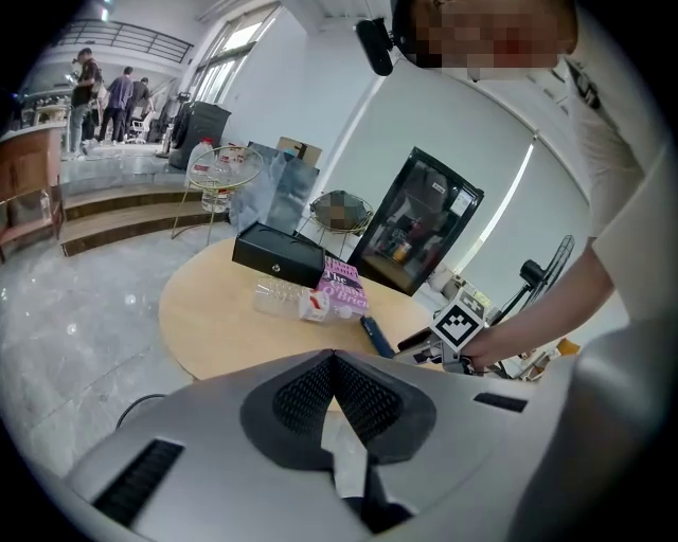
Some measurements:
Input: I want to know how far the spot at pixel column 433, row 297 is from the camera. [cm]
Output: 149.5 centimeters
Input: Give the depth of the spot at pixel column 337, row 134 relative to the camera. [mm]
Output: 1302 millimeters
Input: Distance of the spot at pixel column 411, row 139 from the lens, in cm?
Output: 124.3 centimeters
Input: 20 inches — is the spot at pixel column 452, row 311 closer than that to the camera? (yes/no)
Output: Yes
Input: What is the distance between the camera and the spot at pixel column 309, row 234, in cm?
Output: 177.3 centimeters
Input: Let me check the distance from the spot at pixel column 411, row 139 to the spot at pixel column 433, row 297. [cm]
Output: 164.6 centimeters
